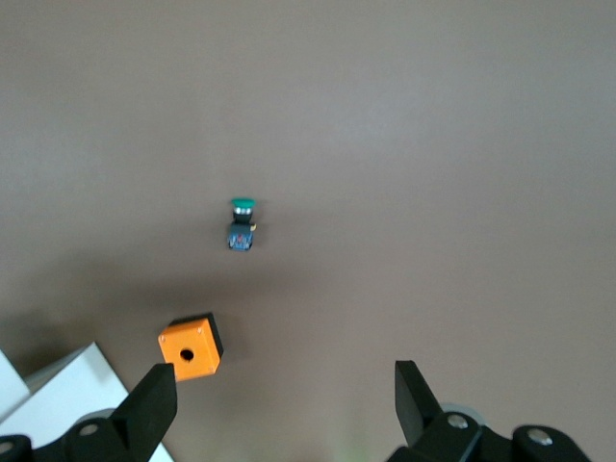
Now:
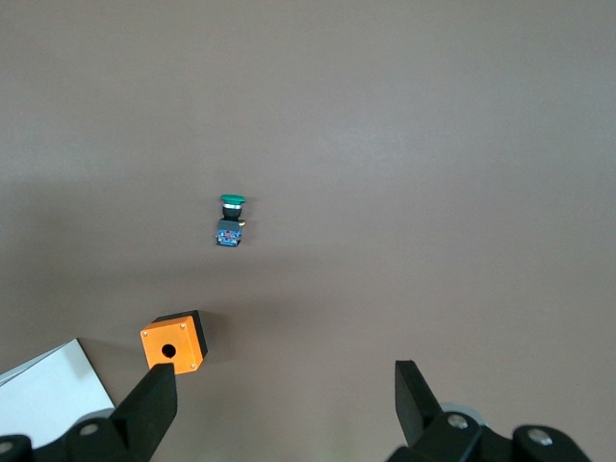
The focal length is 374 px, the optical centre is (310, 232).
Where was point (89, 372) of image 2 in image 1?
[110, 376]
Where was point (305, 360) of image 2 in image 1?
[320, 357]
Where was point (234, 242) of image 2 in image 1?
[246, 245]
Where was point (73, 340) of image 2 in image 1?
[92, 345]
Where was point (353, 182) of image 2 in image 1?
[364, 181]
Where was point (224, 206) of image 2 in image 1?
[235, 211]
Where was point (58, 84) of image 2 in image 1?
[58, 89]
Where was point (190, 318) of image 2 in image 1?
[205, 321]
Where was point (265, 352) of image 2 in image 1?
[280, 351]
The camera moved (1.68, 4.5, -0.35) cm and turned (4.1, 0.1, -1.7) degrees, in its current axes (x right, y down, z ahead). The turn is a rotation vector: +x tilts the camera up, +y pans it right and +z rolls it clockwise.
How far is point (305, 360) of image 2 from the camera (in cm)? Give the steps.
In image 1: (320, 357)
Lens distortion: small
With the camera's turn undone = (320, 357) rotated by (-4.1, -0.1, 1.7) degrees = (315, 388)
Parallax in y = 388 - 360 = 28 px
Pixels from centre = 388 - 232 = 156 px
Depth = (focal length * move down - pixels from centre * move ahead) / parallax = (374 * 4.5 - 156 * (-0.35)) / 28 = (1683 - (-54.6)) / 28 = 1737.6 / 28 = 62.1 cm
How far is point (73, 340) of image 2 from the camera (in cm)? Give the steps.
In image 1: (92, 345)
Lens distortion: small
With the camera's turn undone = (92, 345) rotated by (-4.1, -0.1, 1.7) degrees = (82, 368)
Parallax in y = 368 - 340 = 28 px
Pixels from centre = 368 - 232 = 136 px
Depth = (focal length * move down - pixels from centre * move ahead) / parallax = (374 * 4.5 - 136 * (-0.35)) / 28 = (1683 - (-47.6)) / 28 = 1730.6 / 28 = 61.8 cm
